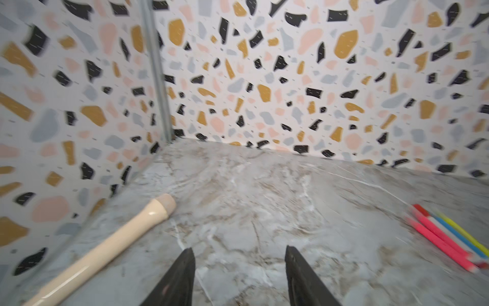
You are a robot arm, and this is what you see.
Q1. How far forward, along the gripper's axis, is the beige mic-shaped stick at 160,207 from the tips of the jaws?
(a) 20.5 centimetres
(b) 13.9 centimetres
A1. a

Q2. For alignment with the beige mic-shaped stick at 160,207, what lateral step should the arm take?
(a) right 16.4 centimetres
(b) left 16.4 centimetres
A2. b

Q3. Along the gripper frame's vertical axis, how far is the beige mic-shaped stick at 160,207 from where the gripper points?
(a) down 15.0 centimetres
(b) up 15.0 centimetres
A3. a

